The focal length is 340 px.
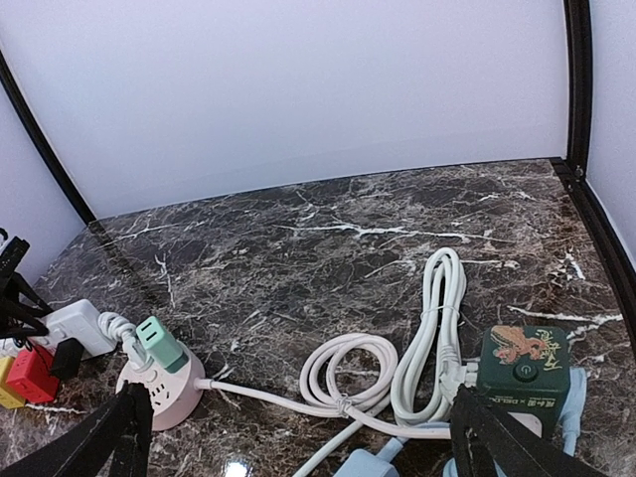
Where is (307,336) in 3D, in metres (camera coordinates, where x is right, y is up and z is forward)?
(-0.001, -0.096, 0.328)

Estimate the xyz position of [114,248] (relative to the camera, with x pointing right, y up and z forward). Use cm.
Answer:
(-41.2, -2.0, 64.5)

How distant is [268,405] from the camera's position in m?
0.278

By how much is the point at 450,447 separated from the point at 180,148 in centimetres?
66.4

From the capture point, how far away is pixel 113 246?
65.8 cm

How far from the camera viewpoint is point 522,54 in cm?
36.4

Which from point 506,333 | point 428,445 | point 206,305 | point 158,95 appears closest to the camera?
point 506,333

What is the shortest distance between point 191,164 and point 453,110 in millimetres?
506

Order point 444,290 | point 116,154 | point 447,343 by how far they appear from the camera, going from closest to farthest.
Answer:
point 447,343 < point 444,290 < point 116,154

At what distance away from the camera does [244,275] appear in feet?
1.423

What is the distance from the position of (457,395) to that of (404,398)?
155 millimetres

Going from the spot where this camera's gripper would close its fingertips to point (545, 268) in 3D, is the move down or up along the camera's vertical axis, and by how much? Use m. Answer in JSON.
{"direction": "up", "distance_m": 0.022}

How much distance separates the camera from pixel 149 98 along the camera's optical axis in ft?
1.905

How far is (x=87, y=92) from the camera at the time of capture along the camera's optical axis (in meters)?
0.603

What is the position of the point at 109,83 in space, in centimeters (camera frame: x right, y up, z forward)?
(-41.4, 32.4, 57.7)

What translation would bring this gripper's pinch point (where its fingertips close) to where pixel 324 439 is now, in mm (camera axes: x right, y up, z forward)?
(12, -106, 144)

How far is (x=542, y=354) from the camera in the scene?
6.30 inches

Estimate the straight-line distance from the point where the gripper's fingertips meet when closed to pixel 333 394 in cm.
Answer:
15.2

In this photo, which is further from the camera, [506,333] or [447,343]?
[447,343]

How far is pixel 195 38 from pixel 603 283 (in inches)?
25.65

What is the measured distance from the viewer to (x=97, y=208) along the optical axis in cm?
86.6

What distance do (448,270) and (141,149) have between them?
0.663 metres

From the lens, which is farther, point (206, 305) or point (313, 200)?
point (313, 200)

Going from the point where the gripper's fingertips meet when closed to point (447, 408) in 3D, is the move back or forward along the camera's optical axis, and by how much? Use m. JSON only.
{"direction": "forward", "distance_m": 0.115}

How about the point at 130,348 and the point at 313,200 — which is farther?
the point at 313,200

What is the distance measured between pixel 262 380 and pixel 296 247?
191 mm

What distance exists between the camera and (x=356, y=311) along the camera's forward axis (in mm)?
333
